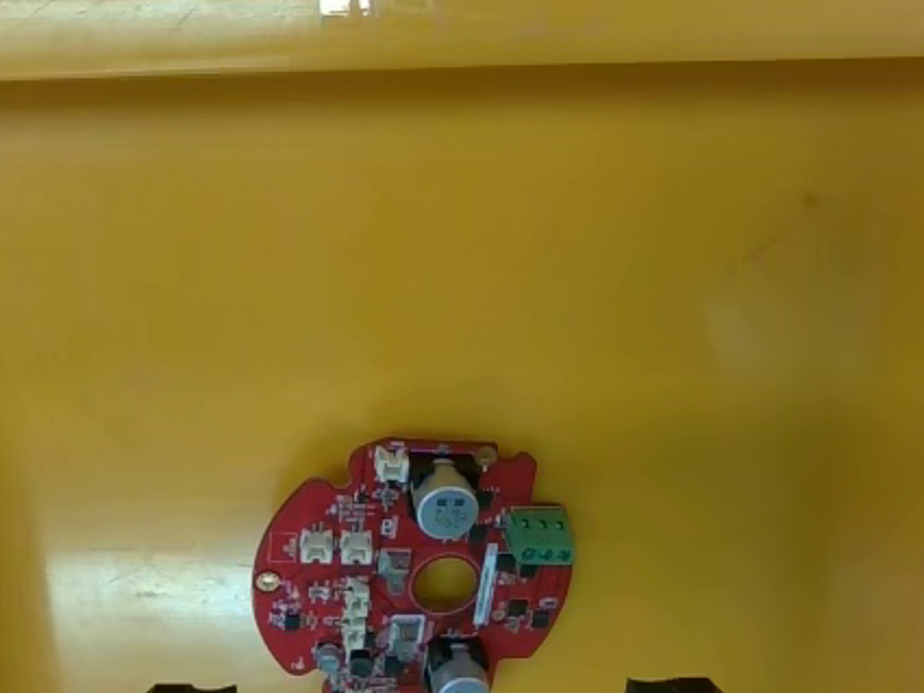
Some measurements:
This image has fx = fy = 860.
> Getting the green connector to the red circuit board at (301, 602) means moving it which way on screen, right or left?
Left.
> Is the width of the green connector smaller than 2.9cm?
Yes.
